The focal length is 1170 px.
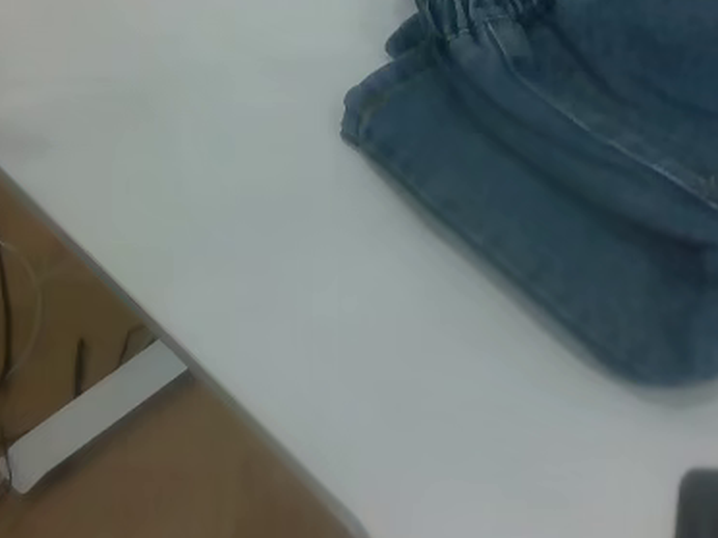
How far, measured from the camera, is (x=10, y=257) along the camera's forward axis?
63.36 inches

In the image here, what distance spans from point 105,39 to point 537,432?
12.91 inches

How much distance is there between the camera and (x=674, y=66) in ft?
1.859

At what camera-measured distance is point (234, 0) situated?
65.8 centimetres

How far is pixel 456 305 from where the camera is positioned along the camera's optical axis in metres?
0.526

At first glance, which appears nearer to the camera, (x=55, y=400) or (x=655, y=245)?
(x=655, y=245)

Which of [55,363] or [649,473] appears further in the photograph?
[55,363]

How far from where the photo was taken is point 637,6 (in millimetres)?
575

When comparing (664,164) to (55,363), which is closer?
(664,164)

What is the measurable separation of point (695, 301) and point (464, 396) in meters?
0.106

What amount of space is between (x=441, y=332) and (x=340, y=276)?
0.180 ft

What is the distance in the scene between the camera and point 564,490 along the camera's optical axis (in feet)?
1.546

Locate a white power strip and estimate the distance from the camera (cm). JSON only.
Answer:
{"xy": [99, 415], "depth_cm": 145.0}

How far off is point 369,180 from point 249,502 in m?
0.874

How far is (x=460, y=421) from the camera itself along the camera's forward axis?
49.1 cm

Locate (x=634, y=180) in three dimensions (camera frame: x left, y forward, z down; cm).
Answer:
(-12.4, 53.0, -4.0)

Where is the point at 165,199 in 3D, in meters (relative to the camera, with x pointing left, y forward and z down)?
(0.095, 0.571, -0.034)

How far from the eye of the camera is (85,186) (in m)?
0.578
